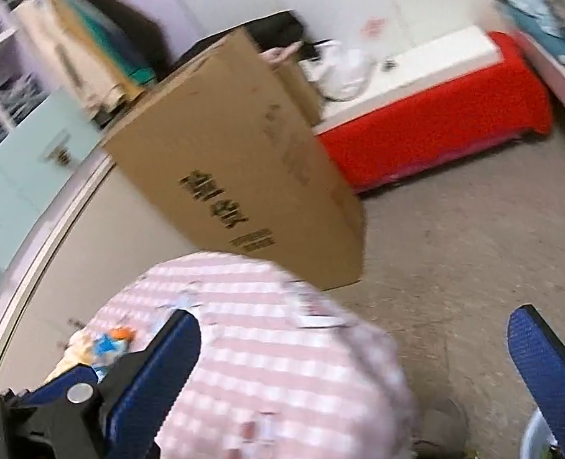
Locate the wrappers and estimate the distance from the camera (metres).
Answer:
(104, 349), 0.402 metres

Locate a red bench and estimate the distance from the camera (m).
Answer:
(434, 119), 1.154 m

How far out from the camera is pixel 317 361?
26.8 cm

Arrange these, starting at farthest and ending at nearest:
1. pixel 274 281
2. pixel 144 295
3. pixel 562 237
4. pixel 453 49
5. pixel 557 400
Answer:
pixel 453 49 → pixel 562 237 → pixel 144 295 → pixel 274 281 → pixel 557 400

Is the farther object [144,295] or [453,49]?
[453,49]

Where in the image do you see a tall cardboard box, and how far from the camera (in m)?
(241,168), 1.015 m

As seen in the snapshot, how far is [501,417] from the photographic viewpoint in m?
0.698

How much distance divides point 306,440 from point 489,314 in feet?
2.780

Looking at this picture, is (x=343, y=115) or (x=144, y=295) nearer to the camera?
(x=144, y=295)

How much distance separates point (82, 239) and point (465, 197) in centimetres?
120.7

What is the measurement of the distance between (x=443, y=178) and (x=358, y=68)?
512 mm

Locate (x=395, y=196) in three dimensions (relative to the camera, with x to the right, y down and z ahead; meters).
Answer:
(0.429, -0.127, 1.418)

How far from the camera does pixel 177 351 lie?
9.8cm

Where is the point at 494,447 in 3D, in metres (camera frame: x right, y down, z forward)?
(0.445, 0.506, 0.662)

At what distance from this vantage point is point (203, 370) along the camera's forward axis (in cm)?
33.3

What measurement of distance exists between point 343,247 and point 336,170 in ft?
0.990

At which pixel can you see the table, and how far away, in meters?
(290, 411), 0.251 meters

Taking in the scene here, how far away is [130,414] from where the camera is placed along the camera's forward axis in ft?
0.237

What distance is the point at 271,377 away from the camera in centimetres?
28.3

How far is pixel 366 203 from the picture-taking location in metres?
1.490

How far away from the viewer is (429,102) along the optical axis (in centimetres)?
111.5
